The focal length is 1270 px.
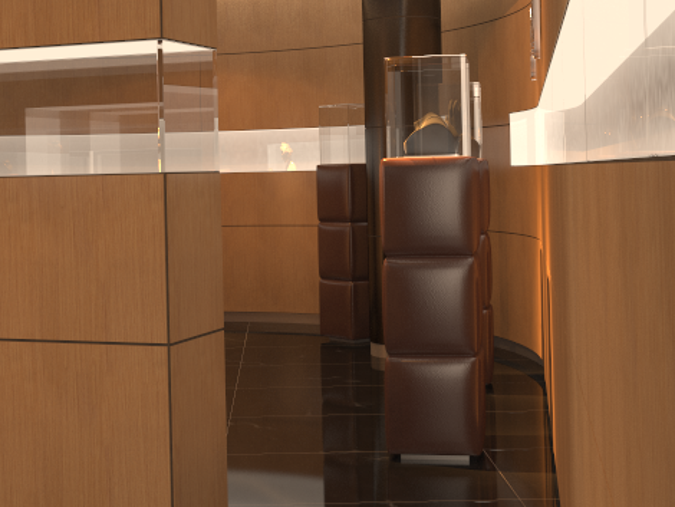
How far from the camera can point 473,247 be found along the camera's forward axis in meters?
6.28

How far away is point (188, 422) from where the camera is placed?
3944mm

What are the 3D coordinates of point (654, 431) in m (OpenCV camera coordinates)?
(0.32, 0.18, 1.31)

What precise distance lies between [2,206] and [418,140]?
2.78 meters

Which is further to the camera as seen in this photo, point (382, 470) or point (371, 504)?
point (382, 470)

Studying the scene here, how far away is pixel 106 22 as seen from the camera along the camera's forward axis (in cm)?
381

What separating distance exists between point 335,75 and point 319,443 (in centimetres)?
556

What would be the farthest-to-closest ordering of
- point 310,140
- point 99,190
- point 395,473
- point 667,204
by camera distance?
point 310,140
point 395,473
point 99,190
point 667,204

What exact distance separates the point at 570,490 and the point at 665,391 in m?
2.77

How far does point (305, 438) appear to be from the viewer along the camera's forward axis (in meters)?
6.96

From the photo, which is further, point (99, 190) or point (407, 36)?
point (407, 36)

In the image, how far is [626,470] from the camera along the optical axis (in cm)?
168

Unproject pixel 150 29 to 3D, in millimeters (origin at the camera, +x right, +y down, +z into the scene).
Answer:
(-563, -672, 3768)

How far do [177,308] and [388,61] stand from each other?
110 inches

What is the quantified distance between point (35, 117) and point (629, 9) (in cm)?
275

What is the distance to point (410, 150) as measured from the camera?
249 inches

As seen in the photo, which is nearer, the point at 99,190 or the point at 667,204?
the point at 667,204

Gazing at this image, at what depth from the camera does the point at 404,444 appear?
638cm

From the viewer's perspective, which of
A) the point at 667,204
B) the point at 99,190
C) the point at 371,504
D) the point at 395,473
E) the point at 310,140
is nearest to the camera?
the point at 667,204

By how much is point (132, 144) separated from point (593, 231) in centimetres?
190

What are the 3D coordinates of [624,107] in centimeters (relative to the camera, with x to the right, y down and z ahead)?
(36, -19, 162)

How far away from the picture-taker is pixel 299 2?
1189 centimetres

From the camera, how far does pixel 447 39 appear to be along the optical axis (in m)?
10.7
